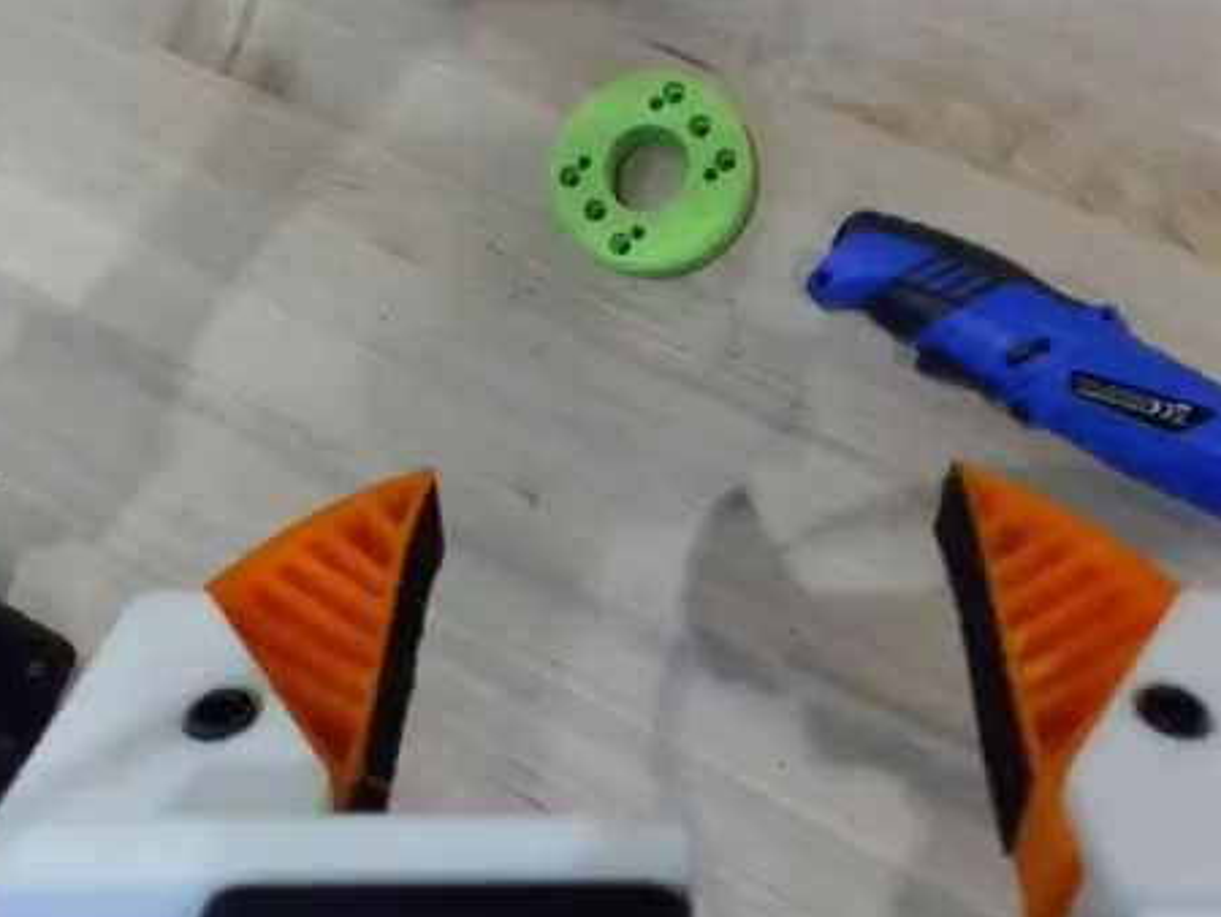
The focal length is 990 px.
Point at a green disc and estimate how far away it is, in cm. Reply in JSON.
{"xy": [649, 107], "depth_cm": 42.9}
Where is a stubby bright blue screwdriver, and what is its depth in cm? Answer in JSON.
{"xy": [1024, 343], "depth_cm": 37.5}
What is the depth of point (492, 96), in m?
0.465
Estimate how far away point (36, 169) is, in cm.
50.9
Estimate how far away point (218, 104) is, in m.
0.491
